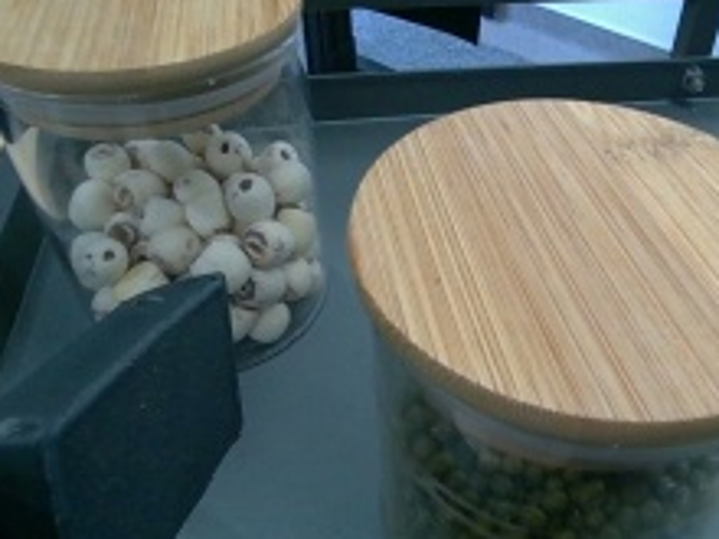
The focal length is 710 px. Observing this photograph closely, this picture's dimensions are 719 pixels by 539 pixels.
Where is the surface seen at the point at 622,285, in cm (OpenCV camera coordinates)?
(3.3, 0.2, 8.5)

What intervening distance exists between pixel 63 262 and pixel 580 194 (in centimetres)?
12.7

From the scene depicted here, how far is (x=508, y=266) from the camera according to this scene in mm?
88

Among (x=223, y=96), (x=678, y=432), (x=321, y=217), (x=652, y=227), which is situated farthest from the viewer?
(x=321, y=217)

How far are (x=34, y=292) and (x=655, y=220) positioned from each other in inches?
7.00

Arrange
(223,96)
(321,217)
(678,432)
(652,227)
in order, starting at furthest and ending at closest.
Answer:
(321,217)
(223,96)
(652,227)
(678,432)

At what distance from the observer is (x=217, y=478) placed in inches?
6.65

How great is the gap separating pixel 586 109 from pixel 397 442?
0.206ft

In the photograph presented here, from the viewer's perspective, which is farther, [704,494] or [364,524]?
[364,524]

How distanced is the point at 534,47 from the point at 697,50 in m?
1.541

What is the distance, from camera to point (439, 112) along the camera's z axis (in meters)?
0.271

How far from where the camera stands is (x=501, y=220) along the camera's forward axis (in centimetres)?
9.5

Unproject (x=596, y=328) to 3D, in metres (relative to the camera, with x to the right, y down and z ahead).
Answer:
(0.028, 0.007, 0.080)

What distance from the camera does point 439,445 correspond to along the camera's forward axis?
0.093m

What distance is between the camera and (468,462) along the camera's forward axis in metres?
0.090

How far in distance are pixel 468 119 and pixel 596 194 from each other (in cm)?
2.6

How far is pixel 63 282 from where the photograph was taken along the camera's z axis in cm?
21.8

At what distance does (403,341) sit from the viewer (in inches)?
3.28

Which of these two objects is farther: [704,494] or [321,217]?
[321,217]

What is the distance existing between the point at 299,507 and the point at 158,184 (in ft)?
0.247

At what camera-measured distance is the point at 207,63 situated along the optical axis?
133 millimetres

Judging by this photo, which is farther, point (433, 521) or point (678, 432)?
point (433, 521)

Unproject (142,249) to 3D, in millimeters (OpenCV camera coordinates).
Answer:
(-46, -4, 164)
